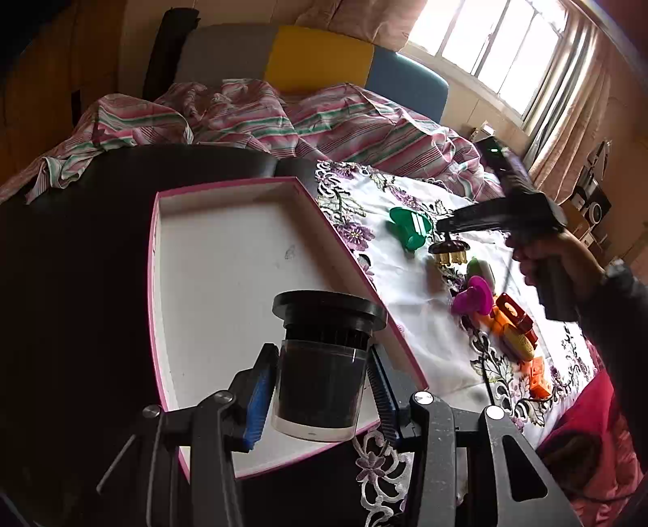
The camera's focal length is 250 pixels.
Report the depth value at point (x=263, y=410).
3.3 inches.

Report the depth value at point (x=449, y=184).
22.9 inches.

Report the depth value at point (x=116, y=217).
9.6 inches.

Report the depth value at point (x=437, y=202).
19.3 inches.

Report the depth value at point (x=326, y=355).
3.7 inches.

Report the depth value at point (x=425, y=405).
2.7 inches.

